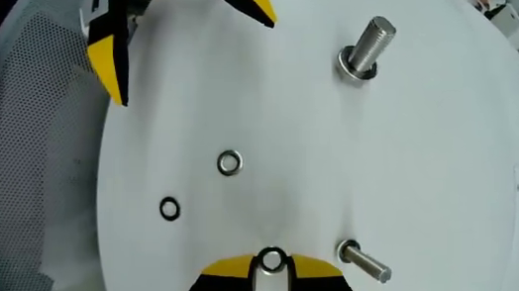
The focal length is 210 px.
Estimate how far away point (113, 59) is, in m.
0.092
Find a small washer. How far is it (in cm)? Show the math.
Pixel: (230, 154)
Endpoints: (217, 162), (243, 162)
Span in pixels = 243 − 217 = 26 px
True span ≈ 1.9 cm
Depth = focal length × true span / span in pixels = 210 × 1.9 / 26 = 15.3 cm
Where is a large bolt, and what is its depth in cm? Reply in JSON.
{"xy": [356, 60], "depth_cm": 13.7}
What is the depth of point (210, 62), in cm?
16.4
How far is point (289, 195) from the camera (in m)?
0.148
